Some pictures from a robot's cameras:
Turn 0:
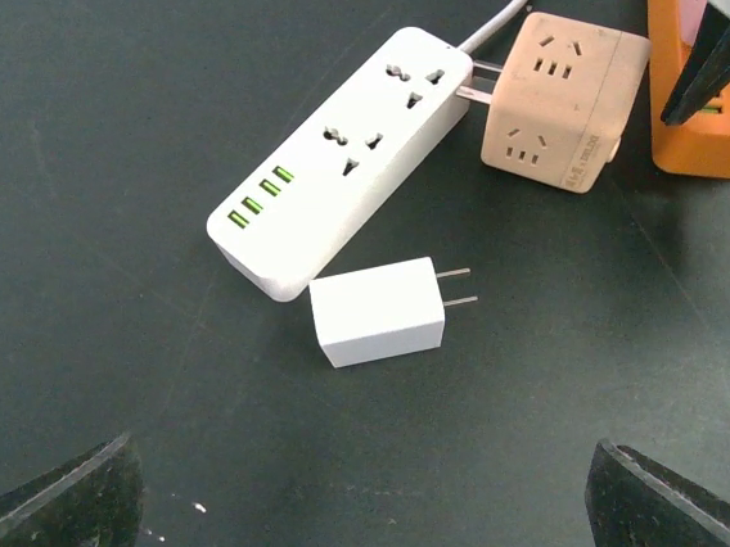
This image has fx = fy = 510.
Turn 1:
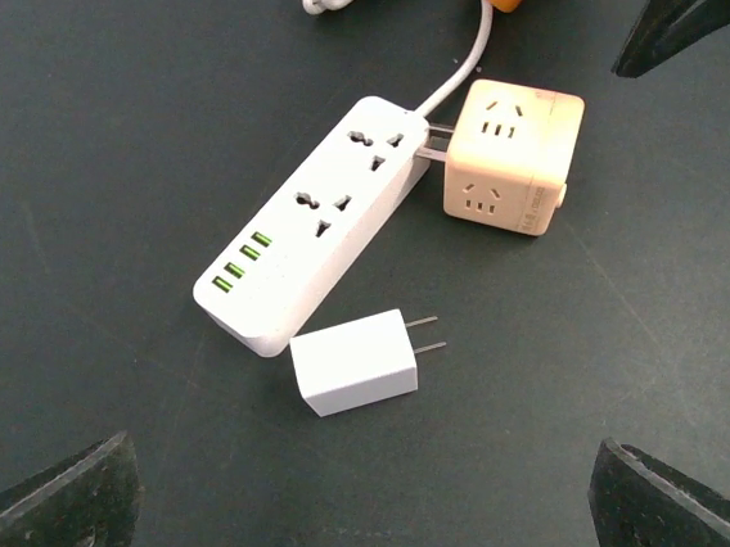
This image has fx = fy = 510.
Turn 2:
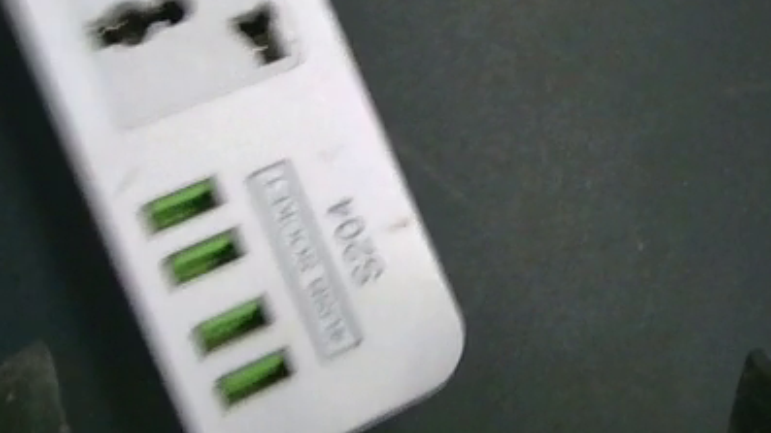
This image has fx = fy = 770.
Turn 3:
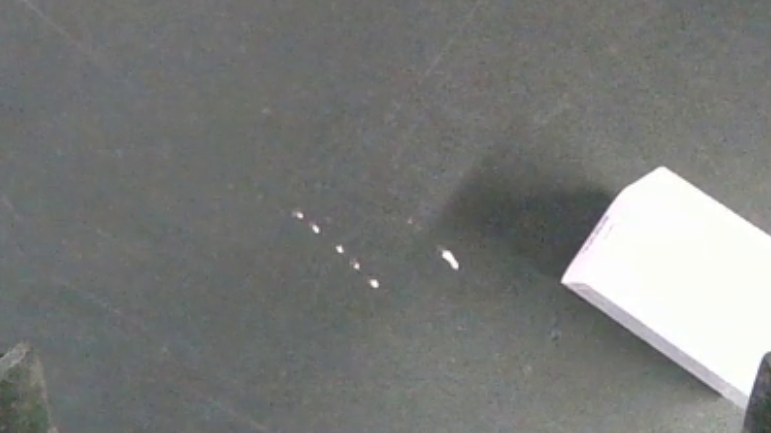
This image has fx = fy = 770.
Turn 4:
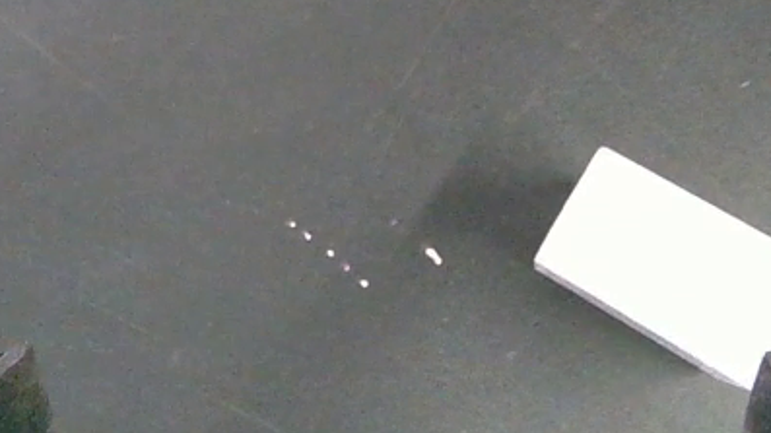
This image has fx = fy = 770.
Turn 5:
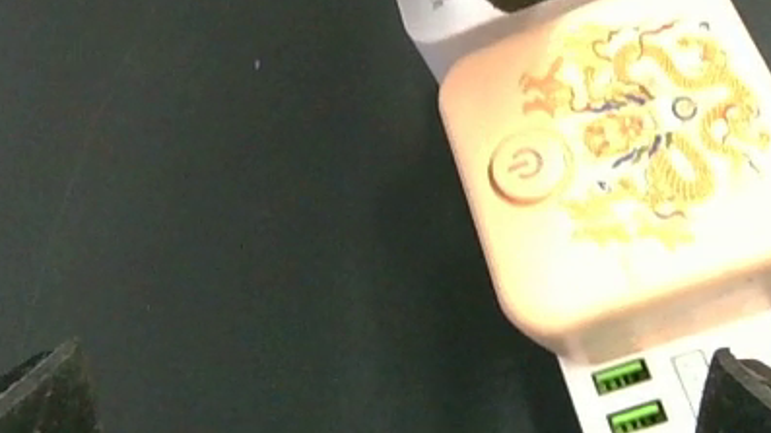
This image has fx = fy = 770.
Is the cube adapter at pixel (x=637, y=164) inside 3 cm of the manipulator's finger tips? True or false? False.
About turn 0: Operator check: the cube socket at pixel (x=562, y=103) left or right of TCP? Right.
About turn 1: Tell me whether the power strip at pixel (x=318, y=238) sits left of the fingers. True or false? True.
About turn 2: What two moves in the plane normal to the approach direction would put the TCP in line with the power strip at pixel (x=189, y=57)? 3.6 cm left, 2.8 cm up.
